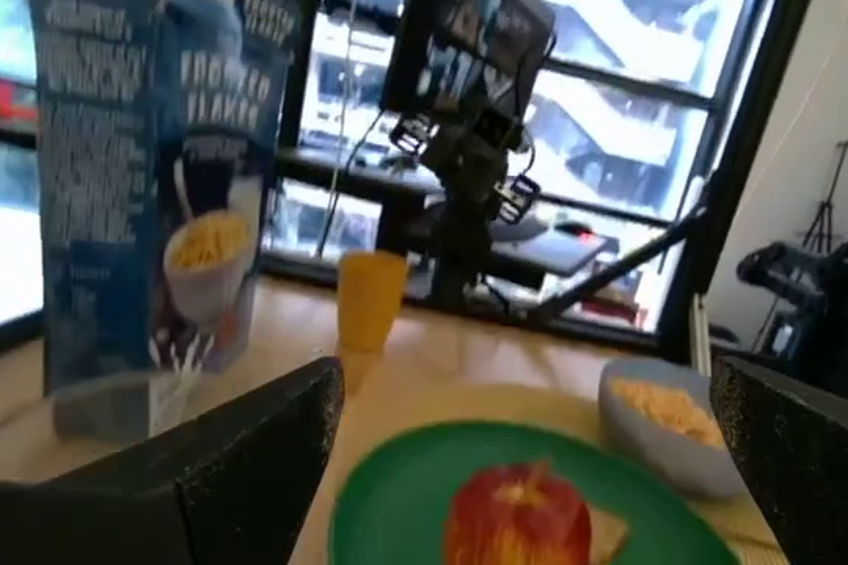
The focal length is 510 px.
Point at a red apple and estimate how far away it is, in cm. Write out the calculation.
Location: (520, 524)
Endpoints: (451, 513), (588, 513)
Apparent span = 588 − 451 = 137 px
Physical span ≈ 6.9 cm
Distance from the camera = focal length × physical span / apparent span = 510 × 6.9 / 137 = 25.7 cm
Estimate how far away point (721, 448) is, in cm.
40.9
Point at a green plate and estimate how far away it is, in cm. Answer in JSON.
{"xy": [394, 501], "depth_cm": 34.0}
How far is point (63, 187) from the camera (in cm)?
29.8
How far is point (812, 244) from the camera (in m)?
3.52
